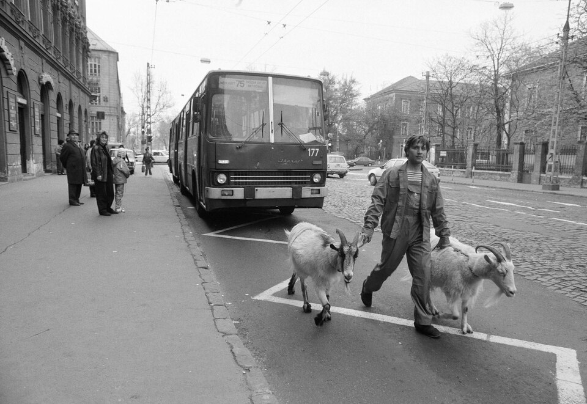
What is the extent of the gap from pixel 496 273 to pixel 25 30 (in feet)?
68.4

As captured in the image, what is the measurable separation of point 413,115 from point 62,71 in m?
56.5

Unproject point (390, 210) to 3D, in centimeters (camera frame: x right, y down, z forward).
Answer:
(98, 9, 414)

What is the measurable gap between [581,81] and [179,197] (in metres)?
30.4

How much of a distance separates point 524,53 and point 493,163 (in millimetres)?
10839

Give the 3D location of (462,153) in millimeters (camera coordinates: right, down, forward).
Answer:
(15513, -4432, 37656)

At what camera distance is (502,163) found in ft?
106

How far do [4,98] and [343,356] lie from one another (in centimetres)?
1735

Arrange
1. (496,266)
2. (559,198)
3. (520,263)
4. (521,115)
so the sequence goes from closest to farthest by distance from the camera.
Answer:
1. (496,266)
2. (520,263)
3. (559,198)
4. (521,115)

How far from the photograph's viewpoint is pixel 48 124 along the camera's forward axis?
72.4 ft

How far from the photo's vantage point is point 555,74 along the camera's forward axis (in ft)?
96.0

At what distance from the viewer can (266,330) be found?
13.5 ft

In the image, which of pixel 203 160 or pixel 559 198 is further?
pixel 559 198

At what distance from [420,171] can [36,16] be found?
22.6m

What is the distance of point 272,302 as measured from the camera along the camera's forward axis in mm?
4910

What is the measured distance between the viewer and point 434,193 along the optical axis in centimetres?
411

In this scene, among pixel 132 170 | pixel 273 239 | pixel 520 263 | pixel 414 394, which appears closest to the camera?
pixel 414 394

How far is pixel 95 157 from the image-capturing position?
9.63 meters

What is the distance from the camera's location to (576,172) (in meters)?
25.5

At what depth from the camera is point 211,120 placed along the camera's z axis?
342 inches

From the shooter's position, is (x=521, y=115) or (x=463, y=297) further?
(x=521, y=115)

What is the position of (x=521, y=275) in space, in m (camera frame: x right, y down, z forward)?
(3.48, 1.12, 6.28)

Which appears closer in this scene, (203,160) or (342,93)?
(203,160)
